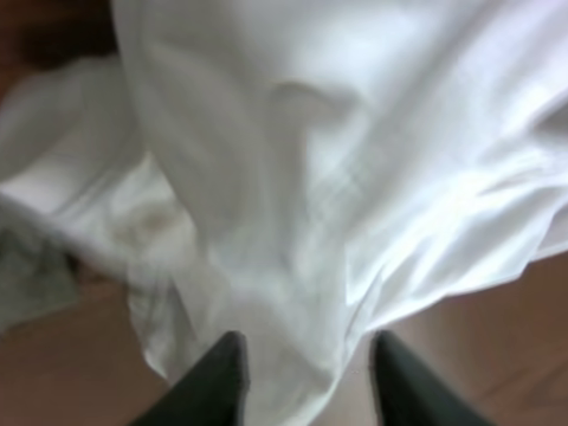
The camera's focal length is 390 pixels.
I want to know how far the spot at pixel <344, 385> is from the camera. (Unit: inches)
Approx. 9.8 in

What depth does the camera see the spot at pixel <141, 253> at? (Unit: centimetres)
Approx. 16.7 cm

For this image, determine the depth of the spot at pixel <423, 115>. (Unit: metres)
Approx. 0.154 m

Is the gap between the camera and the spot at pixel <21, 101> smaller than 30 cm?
Yep

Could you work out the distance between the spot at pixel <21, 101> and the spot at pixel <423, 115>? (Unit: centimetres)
Approx. 15.3 cm

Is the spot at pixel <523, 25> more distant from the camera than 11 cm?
Yep

